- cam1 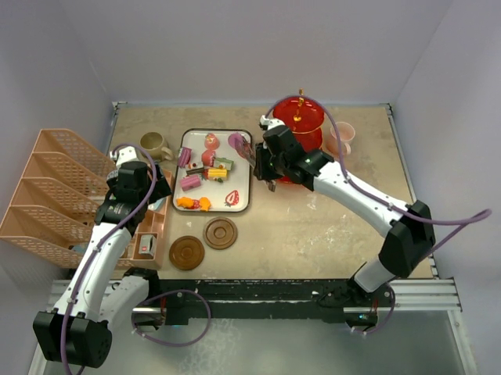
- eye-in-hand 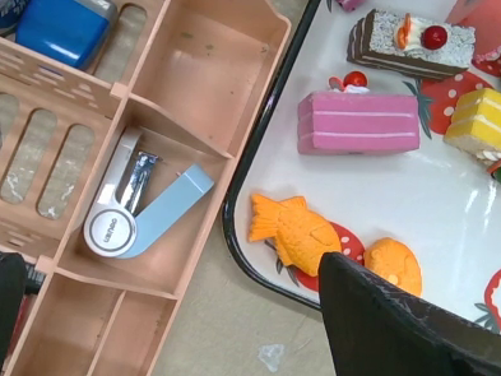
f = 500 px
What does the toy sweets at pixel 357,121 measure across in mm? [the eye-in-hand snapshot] about 69 mm
